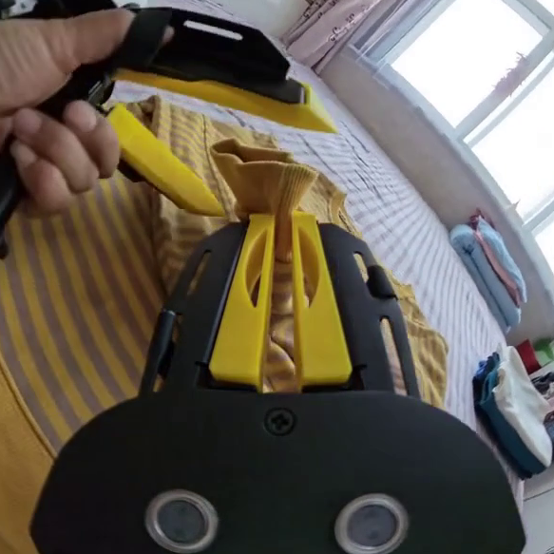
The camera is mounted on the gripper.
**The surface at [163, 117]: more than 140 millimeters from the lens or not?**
Yes.

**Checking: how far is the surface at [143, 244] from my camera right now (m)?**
About 0.268 meters.

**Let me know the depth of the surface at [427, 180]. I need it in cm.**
About 188.2 centimeters.

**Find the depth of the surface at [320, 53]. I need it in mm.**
About 1784 millimeters.

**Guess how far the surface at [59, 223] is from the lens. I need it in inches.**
About 8.3 inches.

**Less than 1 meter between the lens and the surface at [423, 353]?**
Yes.

